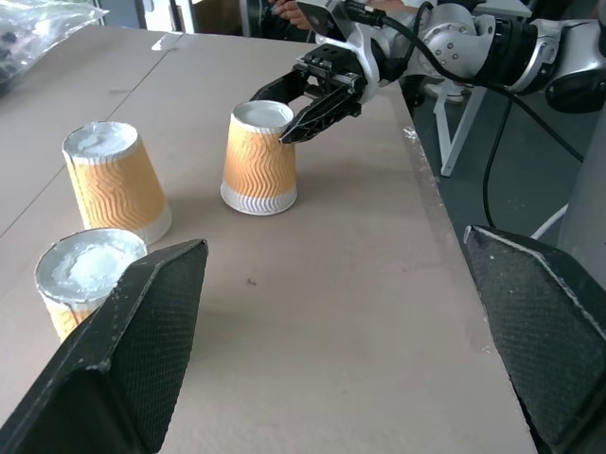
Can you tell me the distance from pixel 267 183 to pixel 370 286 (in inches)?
4.93

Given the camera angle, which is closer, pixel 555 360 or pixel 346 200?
pixel 555 360

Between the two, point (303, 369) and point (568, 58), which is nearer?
point (303, 369)

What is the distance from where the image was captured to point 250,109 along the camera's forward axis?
317 millimetres

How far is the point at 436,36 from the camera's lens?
32.3 centimetres

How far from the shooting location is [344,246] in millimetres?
318

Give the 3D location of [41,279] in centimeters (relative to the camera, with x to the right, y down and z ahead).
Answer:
(-12.7, 2.5, 17.8)

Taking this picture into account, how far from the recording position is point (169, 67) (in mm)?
577

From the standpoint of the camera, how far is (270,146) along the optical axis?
0.307 meters

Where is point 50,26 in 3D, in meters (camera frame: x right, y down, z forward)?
(-0.393, -0.314, 0.569)

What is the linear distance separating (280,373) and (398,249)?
0.147 metres

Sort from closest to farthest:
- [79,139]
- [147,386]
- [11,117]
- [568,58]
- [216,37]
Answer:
[147,386], [79,139], [568,58], [11,117], [216,37]

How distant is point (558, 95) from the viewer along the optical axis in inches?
12.79

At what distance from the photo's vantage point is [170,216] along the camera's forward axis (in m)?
0.332

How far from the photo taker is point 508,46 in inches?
12.73

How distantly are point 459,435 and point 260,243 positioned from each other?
0.196 meters

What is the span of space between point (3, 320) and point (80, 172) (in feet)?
0.374

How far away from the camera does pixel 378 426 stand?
0.701 ft

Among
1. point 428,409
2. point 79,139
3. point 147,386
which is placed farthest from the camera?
point 79,139

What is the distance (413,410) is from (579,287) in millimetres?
187

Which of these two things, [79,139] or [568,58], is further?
[568,58]

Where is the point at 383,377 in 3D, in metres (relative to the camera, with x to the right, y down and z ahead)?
(0.050, 0.095, 0.235)
